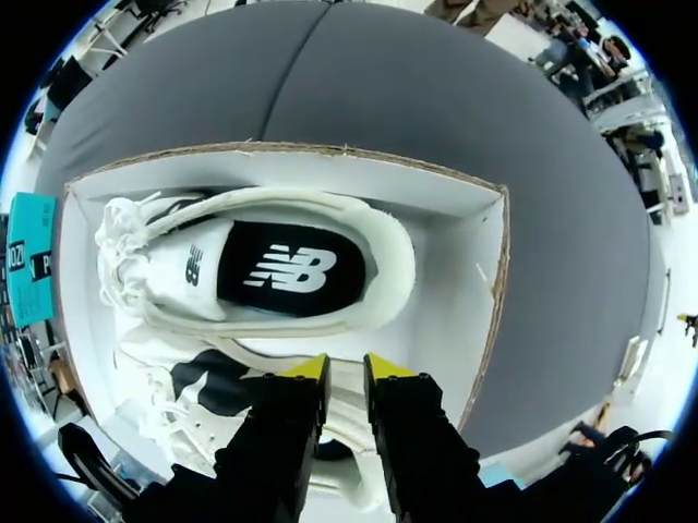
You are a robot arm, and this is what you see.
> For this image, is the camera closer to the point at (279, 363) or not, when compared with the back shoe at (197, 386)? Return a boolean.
False
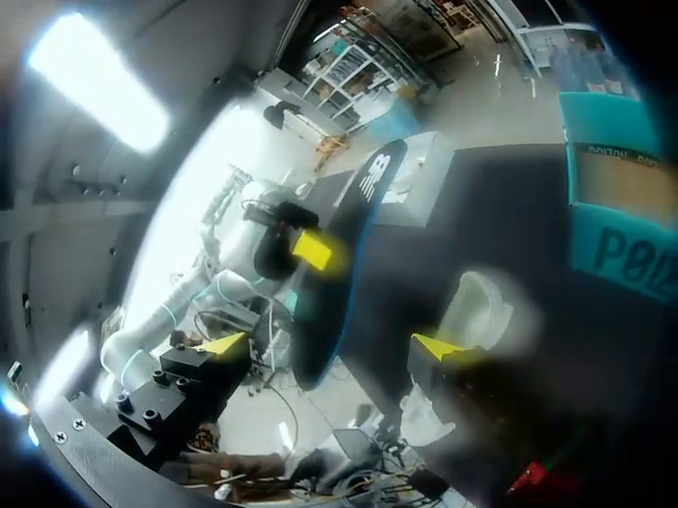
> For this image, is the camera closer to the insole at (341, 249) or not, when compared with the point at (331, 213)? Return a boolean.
True
